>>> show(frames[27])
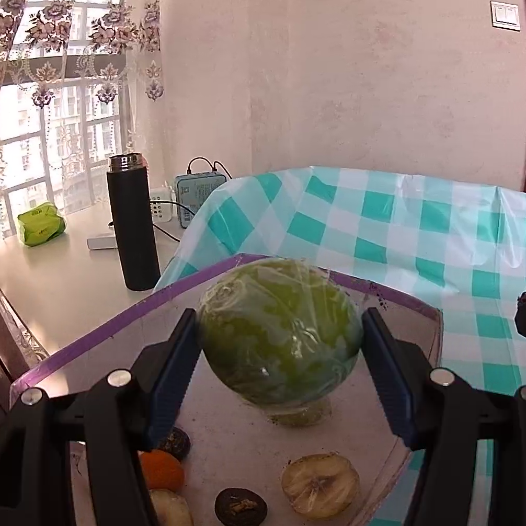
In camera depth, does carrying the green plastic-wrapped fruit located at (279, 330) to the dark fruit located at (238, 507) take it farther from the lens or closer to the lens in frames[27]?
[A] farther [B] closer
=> [A] farther
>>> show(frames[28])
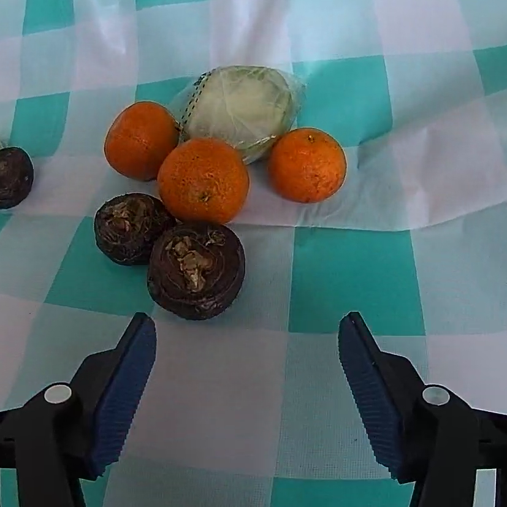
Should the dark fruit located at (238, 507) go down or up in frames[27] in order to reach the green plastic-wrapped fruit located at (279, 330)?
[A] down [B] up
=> [B] up
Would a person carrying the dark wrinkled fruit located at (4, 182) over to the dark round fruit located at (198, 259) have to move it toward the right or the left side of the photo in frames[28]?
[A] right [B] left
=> [A] right
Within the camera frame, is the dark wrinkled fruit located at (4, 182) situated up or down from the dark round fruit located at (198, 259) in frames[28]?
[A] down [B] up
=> [B] up
